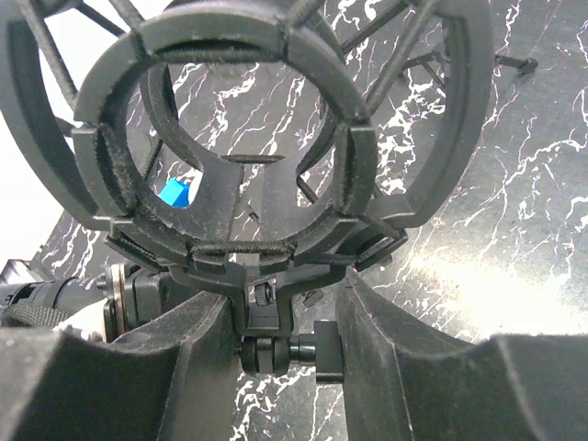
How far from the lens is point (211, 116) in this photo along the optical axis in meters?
0.57

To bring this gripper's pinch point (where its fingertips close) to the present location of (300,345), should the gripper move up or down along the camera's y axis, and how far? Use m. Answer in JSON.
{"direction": "down", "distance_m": 0.022}

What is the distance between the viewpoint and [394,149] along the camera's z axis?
0.45 metres

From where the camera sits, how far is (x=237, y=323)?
116mm

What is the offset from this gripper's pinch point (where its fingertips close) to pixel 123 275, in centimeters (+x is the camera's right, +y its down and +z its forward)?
(-9.1, 0.8, 4.4)

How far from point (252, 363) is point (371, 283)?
319 millimetres

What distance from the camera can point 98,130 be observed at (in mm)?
70

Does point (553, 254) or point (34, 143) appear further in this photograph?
point (553, 254)

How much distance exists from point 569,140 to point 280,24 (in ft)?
1.43

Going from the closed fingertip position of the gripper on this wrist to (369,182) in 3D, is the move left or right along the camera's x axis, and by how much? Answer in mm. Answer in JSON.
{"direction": "right", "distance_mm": 18}

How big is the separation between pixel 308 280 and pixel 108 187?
2.39 inches

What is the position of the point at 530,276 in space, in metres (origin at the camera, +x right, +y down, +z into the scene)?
(0.241, 0.053, 0.364)

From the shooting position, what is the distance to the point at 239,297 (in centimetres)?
11.1

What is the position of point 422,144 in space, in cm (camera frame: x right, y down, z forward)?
(15.5, -9.6, 43.5)

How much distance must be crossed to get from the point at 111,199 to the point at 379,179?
0.40 meters

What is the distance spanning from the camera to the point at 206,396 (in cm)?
7.7

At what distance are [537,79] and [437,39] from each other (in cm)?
12.9

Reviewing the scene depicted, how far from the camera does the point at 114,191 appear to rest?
0.259ft

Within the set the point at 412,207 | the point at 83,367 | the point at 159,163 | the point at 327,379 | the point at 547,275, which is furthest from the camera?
the point at 159,163

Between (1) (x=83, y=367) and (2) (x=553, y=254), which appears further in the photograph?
(2) (x=553, y=254)

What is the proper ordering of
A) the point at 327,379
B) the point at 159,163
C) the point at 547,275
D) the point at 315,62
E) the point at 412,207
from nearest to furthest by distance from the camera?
the point at 315,62, the point at 412,207, the point at 327,379, the point at 547,275, the point at 159,163

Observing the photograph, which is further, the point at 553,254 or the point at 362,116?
the point at 553,254

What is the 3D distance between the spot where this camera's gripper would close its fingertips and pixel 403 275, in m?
0.29

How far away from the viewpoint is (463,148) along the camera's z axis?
0.253 feet

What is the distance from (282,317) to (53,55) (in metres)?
0.09

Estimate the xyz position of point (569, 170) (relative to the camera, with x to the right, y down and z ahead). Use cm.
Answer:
(28.6, -5.6, 37.1)

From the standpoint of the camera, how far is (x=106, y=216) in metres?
0.08
